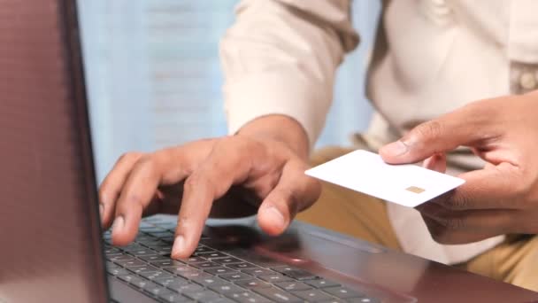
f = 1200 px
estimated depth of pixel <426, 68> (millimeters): 878
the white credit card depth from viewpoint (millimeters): 656
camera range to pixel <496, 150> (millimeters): 692
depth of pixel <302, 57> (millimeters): 927
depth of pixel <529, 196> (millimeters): 689
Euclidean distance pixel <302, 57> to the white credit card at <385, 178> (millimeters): 287
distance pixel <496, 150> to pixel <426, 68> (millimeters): 196
